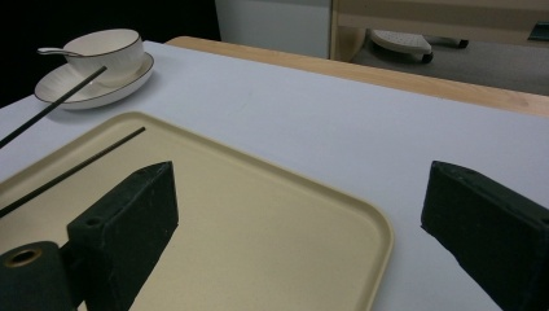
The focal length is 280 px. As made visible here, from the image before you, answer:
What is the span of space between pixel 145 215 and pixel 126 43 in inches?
19.20

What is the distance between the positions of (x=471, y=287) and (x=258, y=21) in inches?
60.31

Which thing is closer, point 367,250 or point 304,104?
point 367,250

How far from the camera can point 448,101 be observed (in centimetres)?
36.0

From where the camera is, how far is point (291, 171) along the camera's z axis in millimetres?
276

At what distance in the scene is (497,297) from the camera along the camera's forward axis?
71 mm

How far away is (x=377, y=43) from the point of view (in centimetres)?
169.8

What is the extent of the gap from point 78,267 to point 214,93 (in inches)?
15.28

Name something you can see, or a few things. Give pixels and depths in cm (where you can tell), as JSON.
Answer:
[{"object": "spoon", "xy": [51, 51], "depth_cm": 38.4}, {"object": "white bowl", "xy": [106, 49]}]

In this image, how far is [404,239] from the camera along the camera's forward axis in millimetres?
228

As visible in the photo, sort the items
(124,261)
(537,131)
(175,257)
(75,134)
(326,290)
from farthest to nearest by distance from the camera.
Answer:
(75,134) > (537,131) > (175,257) > (326,290) > (124,261)

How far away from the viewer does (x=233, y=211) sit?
10.22 inches

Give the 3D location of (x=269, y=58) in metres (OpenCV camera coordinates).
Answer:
(-0.006, -0.179, 0.515)

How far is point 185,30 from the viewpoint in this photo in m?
1.110

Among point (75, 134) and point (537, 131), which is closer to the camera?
point (537, 131)

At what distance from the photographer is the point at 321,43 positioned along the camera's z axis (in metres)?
1.420

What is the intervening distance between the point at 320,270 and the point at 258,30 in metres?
1.514

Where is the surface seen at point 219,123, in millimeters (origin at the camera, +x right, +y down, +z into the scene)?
(-70, -42, 366)
